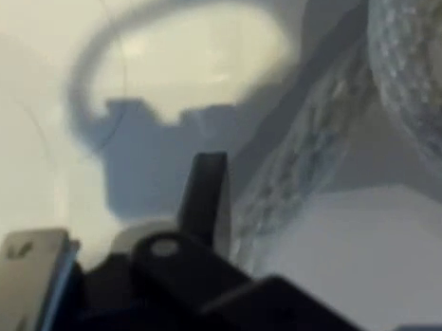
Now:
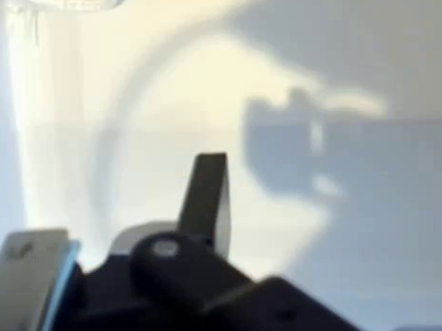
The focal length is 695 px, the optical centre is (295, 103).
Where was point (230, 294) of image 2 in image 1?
on the gripper
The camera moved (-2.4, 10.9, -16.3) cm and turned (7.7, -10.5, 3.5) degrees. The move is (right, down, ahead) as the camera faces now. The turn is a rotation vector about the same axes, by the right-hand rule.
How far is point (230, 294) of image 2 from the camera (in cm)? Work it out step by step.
Same point in image 1: it moves with the camera, so can't triangulate
Depth by eye ≈ 10.1 cm
